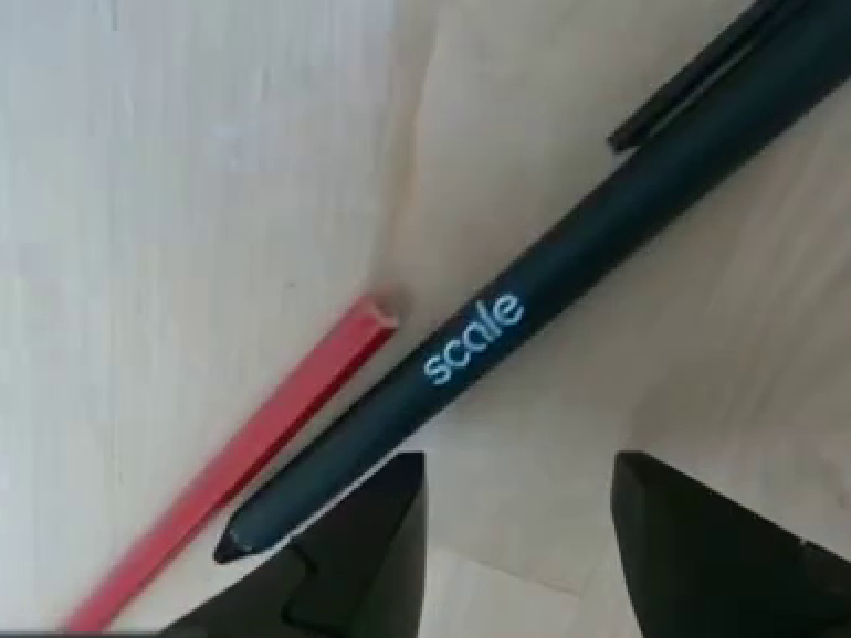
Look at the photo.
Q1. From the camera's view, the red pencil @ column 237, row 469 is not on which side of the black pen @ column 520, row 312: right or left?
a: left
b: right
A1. b

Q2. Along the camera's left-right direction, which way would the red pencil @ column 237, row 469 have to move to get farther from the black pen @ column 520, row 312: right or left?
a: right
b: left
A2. b

